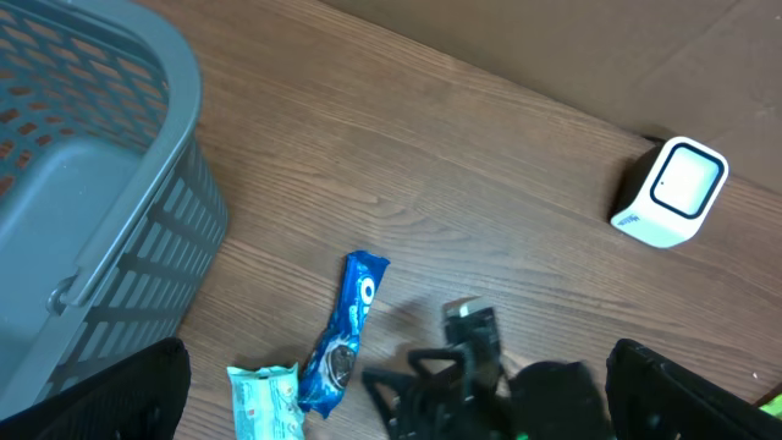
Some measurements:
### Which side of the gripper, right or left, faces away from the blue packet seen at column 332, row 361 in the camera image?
right

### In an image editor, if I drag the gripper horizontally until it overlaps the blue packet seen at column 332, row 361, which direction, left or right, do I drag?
left

